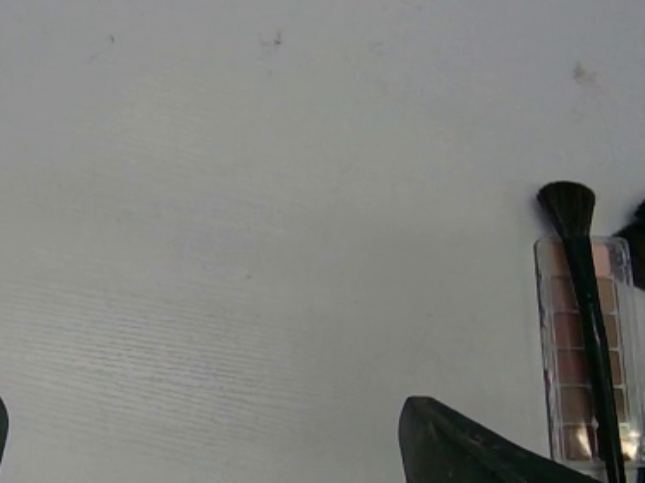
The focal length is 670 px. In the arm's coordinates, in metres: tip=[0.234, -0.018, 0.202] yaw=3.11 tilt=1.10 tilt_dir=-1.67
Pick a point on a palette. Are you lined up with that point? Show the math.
Palette: at (571, 423)
Where the gripper would land if lowered vertically: (167, 444)
Error right in the picture ≈ 0.212 m
Error up in the picture ≈ 0.012 m
Picture right, in the arm's axes = (cos(yaw), sin(yaw)) = (cos(3.11), sin(3.11)) = (-1.000, 0.032)
Picture up, in the arm's axes = (-sin(yaw), cos(yaw)) = (-0.032, -1.000)
Move = error right × picture right + error up × picture up = 0.212 × (-1.000, 0.032) + 0.012 × (-0.032, -1.000) = (-0.212, -0.005) m
New position = tip + move = (0.234, -0.018) + (-0.212, -0.005) = (0.022, -0.023) m
Distance to move = √((-0.212)² + (-0.005)²) = 0.212 m
Lined up (within 0.02 m)? 0.212 ≥ 0.02, so no
